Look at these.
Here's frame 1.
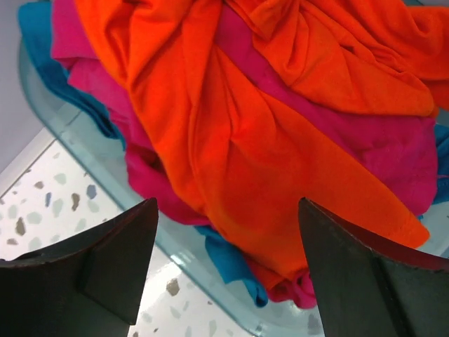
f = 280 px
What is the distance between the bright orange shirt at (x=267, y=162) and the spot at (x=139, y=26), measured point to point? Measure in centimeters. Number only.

11.3

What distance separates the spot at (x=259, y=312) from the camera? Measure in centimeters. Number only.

27.4

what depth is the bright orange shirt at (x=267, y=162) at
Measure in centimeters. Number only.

17.8

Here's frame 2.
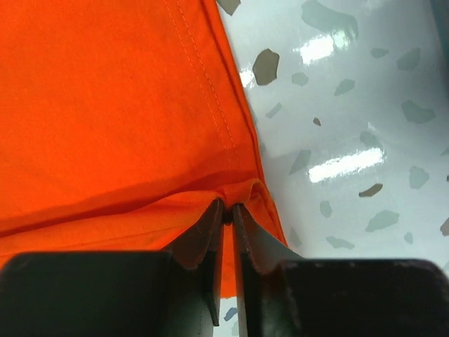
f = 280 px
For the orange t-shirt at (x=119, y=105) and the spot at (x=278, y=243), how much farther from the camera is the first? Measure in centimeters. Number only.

8.1

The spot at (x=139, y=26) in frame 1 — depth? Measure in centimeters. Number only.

16.3

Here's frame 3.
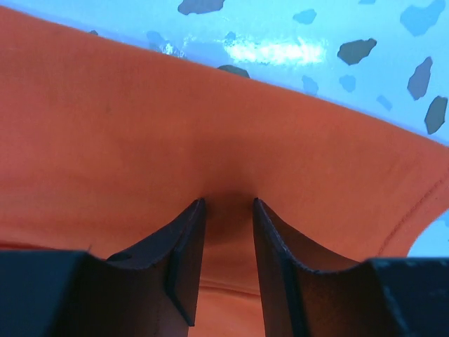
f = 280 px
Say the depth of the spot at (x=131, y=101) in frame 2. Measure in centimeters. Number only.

16.7

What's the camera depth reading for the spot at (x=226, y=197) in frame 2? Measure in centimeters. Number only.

16.2

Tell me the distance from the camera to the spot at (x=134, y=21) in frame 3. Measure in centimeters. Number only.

12.0

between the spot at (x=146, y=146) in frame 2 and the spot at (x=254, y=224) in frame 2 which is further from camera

spot at (x=146, y=146) in frame 2

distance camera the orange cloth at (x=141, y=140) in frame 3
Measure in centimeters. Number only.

14.6

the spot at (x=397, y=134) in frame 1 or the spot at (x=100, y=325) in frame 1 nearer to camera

spot at (x=100, y=325) in frame 1

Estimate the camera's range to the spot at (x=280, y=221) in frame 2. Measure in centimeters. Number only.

18.0

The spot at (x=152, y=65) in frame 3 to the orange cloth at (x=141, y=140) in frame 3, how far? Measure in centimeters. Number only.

3.9

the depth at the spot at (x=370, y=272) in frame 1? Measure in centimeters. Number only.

7.4

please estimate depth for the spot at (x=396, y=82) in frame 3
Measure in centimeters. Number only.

14.2

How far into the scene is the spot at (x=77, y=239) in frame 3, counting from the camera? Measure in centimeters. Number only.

16.1

